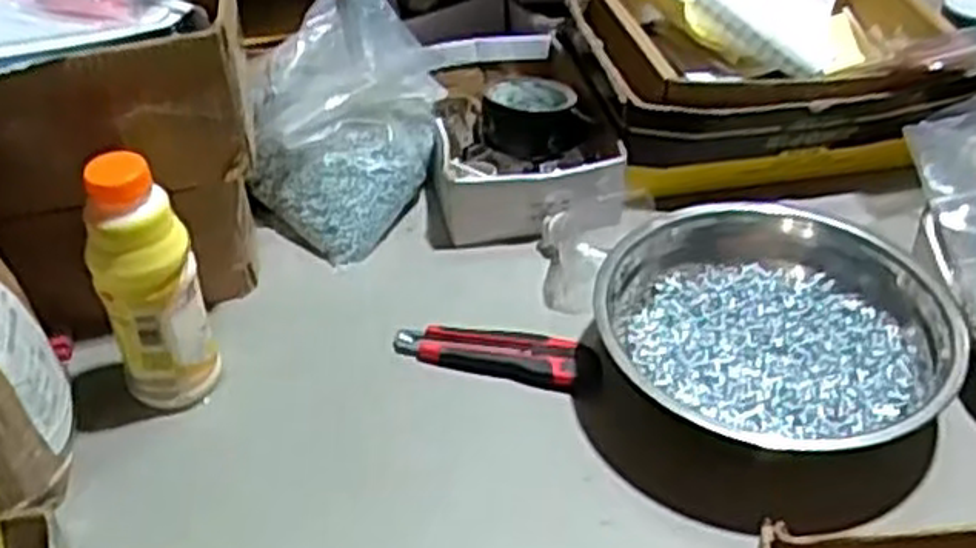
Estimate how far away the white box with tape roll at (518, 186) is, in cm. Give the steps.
Opposite edges: (526, 34), (526, 239)
Actual size across the line of sight ~ 18.9 cm
Size in the image = 239 - 34 = 205 px
Focal length ~ 1020 px
Depth = focal length * actual size / size in the image = 1020 * 18.9 / 205 = 94.0 cm
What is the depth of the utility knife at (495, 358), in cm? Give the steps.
Opposite edges: (393, 336), (598, 371)
Actual size across the line of sight ~ 15.6 cm
Size in the image = sqrt((598 - 393)**2 + (371 - 336)**2) = 208 px
Depth = focal length * actual size / size in the image = 1020 * 15.6 / 208 = 76.5 cm
